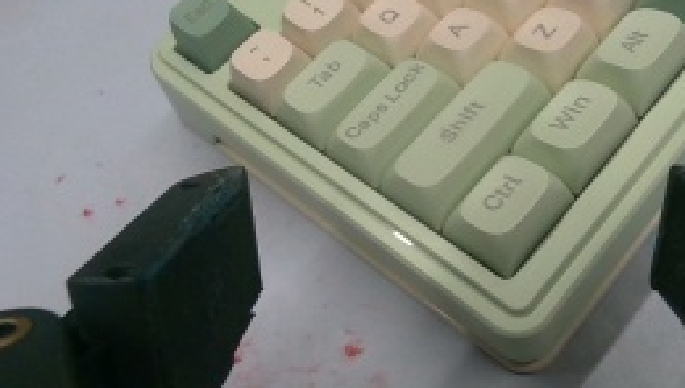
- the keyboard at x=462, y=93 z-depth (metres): 0.129
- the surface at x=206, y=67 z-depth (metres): 0.169
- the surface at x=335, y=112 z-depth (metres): 0.142
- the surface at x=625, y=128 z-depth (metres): 0.116
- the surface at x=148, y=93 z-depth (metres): 0.224
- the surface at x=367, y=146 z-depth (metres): 0.129
